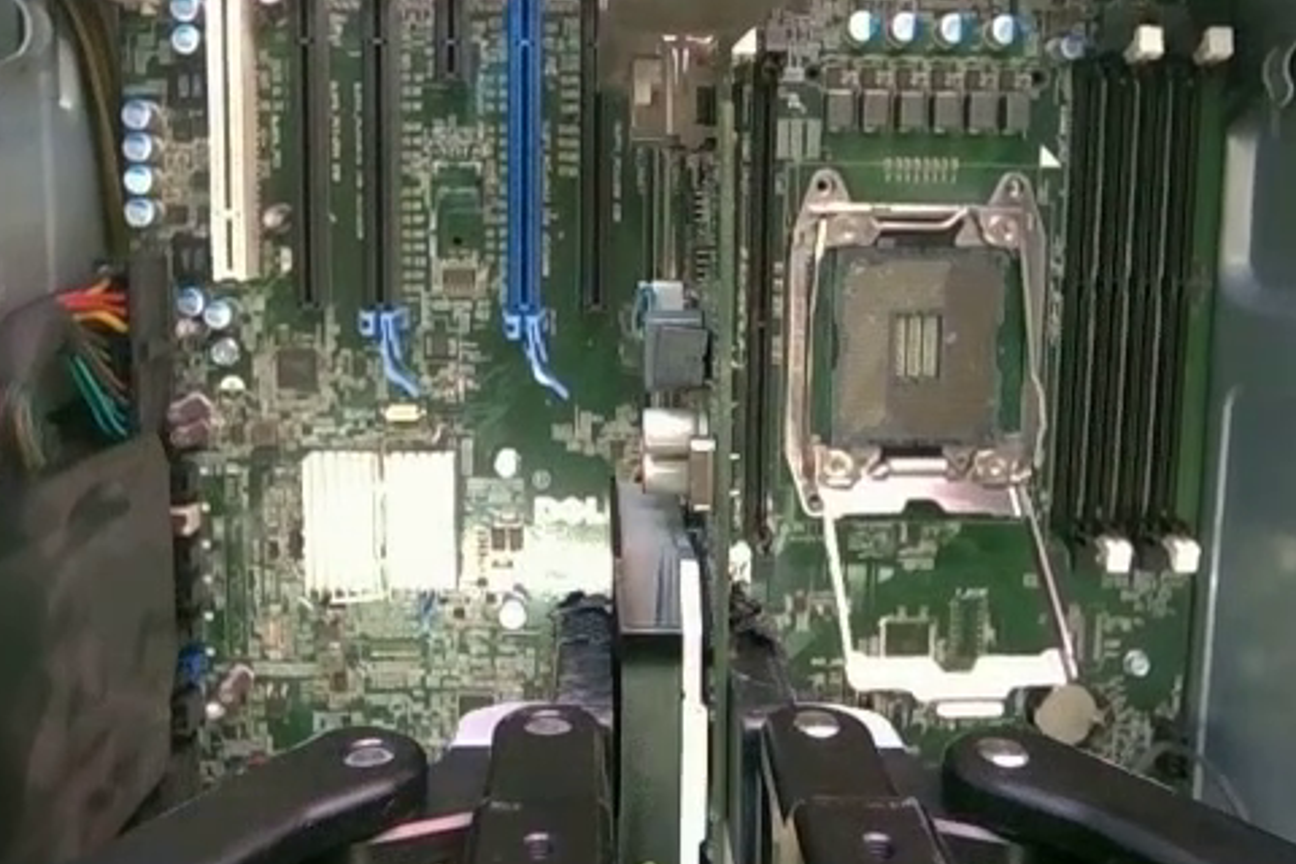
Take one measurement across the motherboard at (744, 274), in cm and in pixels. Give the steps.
Actual size ~ 30.3 cm
Edges: (180, 283), (1211, 268)
Apparent size = sqrt((1211 - 180)**2 + (283 - 268)**2) = 1031 px
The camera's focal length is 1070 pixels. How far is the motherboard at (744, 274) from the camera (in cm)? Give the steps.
Distance = focal length * actual size / apparent size = 1070 * 30.3 / 1031 = 31.4 cm
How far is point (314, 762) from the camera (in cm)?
9.5
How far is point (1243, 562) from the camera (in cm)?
30.4
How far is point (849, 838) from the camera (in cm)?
8.3
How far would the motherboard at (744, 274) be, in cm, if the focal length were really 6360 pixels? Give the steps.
Distance = focal length * actual size / apparent size = 6360 * 30.3 / 1031 = 186.9 cm
